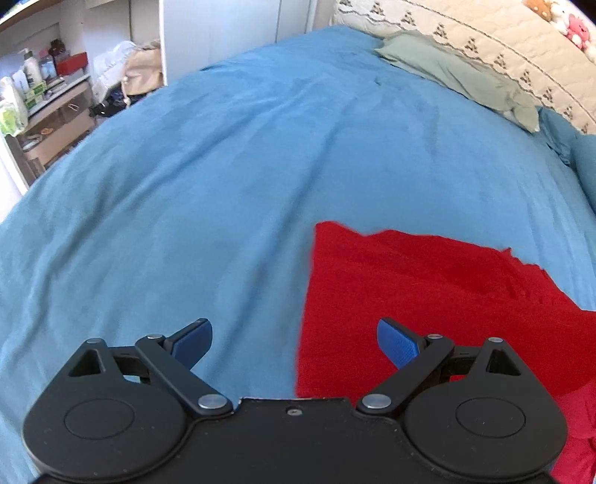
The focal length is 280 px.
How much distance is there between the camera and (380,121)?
0.415 meters

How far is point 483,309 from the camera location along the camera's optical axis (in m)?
0.220

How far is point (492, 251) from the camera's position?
0.918ft

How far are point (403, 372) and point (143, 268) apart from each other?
0.680 feet

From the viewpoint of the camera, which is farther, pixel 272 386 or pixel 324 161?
pixel 324 161

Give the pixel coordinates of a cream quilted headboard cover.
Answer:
(484, 41)

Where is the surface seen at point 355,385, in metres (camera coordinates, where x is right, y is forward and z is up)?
(0.041, 0.173, -0.085)

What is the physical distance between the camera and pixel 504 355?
7.5 centimetres

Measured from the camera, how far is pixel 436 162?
375mm

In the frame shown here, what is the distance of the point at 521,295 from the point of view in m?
0.249

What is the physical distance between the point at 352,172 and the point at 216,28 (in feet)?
2.315

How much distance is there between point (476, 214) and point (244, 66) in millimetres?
496

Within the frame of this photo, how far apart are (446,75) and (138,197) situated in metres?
0.975

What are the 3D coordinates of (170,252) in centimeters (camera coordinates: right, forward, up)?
(-10.5, 21.9, 0.6)

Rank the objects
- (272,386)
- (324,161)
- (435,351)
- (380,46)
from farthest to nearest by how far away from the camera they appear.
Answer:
(380,46) → (324,161) → (272,386) → (435,351)

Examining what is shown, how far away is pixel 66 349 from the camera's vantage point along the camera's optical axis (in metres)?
0.154

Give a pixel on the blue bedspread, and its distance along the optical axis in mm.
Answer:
[231, 194], 266 mm

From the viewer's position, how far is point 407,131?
0.414m

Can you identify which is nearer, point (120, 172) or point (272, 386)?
point (272, 386)
